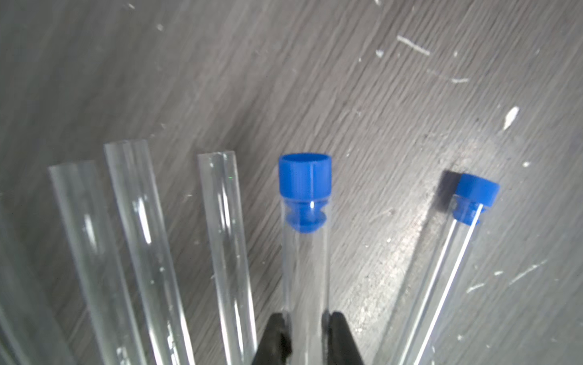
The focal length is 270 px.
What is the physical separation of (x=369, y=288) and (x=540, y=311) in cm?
9.0

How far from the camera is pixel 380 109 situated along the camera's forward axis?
122 mm

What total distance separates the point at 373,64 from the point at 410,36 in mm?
20

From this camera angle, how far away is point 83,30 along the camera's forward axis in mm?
116

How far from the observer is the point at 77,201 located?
0.408ft

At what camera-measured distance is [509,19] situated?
11.8 cm

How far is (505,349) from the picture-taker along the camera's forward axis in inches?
5.34

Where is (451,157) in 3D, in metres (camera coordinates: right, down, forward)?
(0.076, -0.011, 0.125)

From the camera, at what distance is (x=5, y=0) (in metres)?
0.114

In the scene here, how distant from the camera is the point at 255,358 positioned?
0.072 meters

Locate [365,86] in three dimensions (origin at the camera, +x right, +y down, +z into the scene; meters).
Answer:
(0.034, -0.041, 0.121)

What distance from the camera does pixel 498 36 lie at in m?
0.119

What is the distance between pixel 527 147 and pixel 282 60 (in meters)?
0.122

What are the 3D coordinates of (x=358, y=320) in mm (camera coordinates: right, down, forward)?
(33, 64, 132)

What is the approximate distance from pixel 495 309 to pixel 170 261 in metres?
0.163

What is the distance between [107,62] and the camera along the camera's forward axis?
0.387 ft

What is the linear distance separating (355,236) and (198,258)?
0.246 ft

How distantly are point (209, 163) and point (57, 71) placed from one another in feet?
0.244
